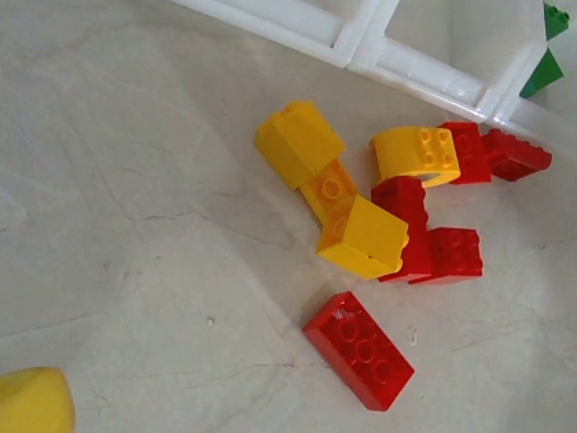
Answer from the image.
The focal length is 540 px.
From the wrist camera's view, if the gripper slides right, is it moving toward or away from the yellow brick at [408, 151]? Toward
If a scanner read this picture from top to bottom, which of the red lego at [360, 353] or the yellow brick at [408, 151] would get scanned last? The red lego
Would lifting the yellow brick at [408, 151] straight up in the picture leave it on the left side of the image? No
